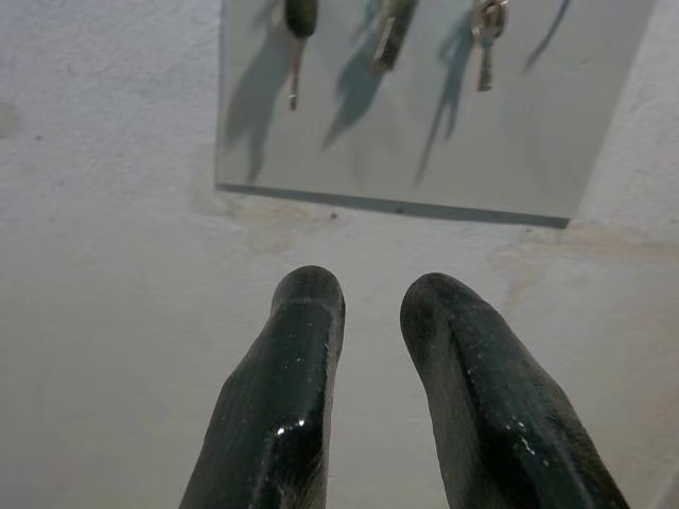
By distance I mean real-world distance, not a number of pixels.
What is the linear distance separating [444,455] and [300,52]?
11.11 inches

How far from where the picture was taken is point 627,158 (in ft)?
1.188

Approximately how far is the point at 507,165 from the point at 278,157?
7.18 inches

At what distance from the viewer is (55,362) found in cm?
39.5

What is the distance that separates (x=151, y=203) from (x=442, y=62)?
244 mm

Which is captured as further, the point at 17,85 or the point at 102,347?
the point at 102,347

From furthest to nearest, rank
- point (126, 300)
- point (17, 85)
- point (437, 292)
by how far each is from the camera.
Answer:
point (126, 300)
point (17, 85)
point (437, 292)

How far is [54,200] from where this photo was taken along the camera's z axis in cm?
33.3

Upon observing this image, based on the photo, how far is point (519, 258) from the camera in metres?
0.391

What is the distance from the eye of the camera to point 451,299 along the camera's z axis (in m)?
0.084

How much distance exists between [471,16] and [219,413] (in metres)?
0.314

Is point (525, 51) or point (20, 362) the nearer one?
point (525, 51)

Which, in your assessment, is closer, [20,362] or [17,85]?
[17,85]

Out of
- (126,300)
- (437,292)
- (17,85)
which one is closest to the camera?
(437,292)

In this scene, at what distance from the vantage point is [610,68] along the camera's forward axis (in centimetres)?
32.6

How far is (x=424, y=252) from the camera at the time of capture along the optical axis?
1.237ft

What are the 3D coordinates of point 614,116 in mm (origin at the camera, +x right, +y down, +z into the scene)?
(217, -111, 344)

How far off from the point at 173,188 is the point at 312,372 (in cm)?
30.9

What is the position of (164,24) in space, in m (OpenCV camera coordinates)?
(-0.120, -0.154, 0.289)

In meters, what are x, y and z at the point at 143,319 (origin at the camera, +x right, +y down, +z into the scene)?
(-0.178, 0.058, 0.384)

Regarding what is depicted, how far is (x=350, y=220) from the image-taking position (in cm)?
35.8

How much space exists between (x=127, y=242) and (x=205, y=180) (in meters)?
0.085

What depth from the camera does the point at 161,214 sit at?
0.344 m
